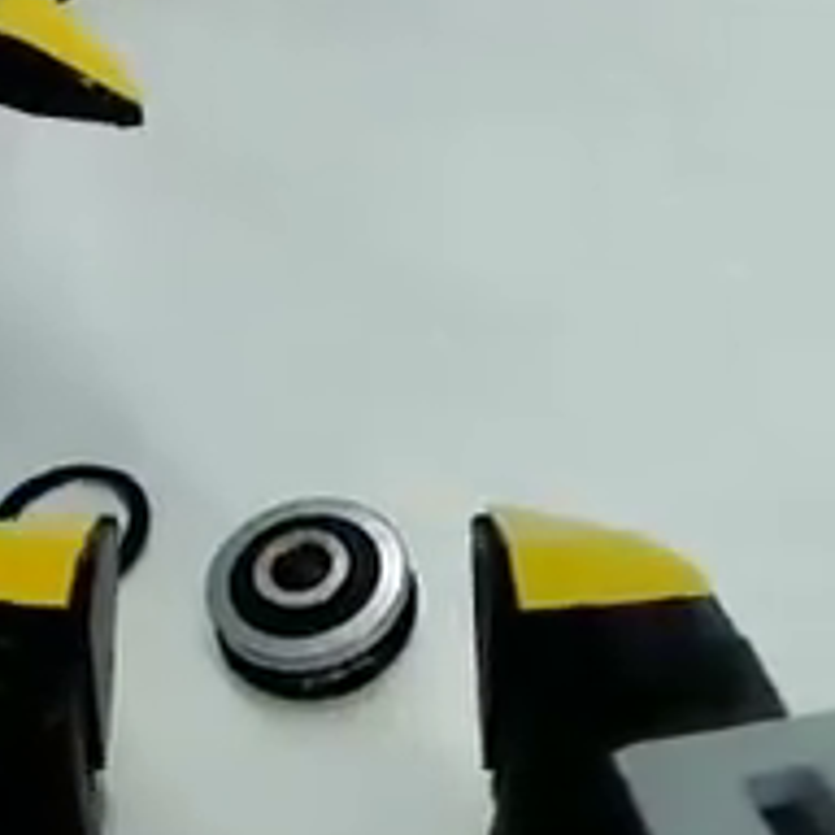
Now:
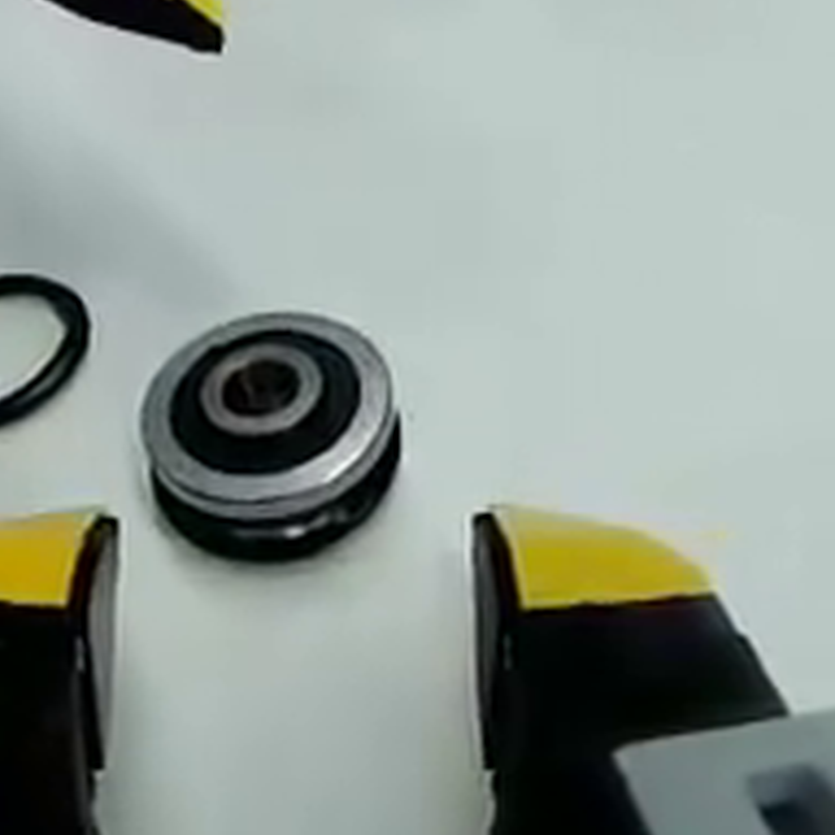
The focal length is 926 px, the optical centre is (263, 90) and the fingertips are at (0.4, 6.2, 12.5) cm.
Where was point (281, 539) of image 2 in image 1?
[323, 682]
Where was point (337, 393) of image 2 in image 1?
[362, 565]
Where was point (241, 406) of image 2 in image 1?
[287, 582]
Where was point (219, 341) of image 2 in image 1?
[267, 525]
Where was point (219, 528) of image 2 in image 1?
[270, 676]
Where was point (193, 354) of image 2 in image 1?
[245, 537]
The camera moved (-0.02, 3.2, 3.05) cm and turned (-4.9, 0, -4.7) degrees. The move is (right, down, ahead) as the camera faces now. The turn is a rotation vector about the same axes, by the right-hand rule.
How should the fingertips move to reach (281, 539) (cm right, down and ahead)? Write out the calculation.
Match in image 1: (323, 682)
Lens distortion: too large to triangulate
Estimated depth ≈ 13.2 cm
Right of the camera ≈ 0.3 cm
Down from the camera ≈ 7.0 cm
From the fingertips = (right, down, depth) - fingertips = (0.3, 7.0, 13.2) - (0.4, 6.2, 12.5) = (-0.1, 0.8, 0.7) cm
Between the fingers? maybe
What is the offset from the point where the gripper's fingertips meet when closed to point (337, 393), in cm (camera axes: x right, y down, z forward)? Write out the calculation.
Match in image 1: (362, 565)
Lens distortion: too large to triangulate
Estimated depth ≈ 14.3 cm
Right of the camera ≈ 1.2 cm
Down from the camera ≈ 4.9 cm
From the fingertips = (right, down, depth) - fingertips = (1.2, 4.9, 14.3) - (0.4, 6.2, 12.5) = (0.8, -1.3, 1.8) cm
Between the fingers? no
